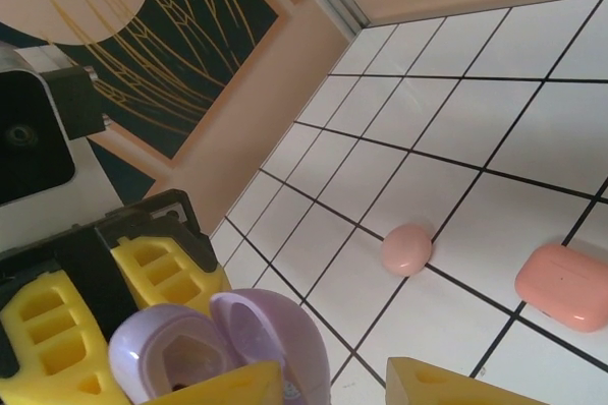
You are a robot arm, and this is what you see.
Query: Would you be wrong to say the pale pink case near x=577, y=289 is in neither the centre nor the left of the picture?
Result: no
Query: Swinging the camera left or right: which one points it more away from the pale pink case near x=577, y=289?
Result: left
